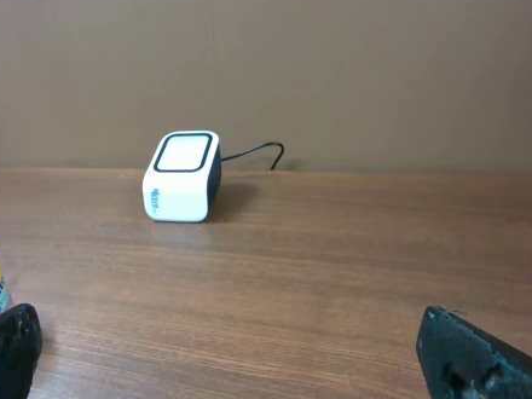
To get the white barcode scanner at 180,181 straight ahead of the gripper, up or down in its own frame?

You'd move down.

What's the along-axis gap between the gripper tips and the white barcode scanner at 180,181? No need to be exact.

Roughly 0.39 m ahead of the tips.

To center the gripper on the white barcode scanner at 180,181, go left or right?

From what I can see, left.

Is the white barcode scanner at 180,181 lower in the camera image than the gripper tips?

No.

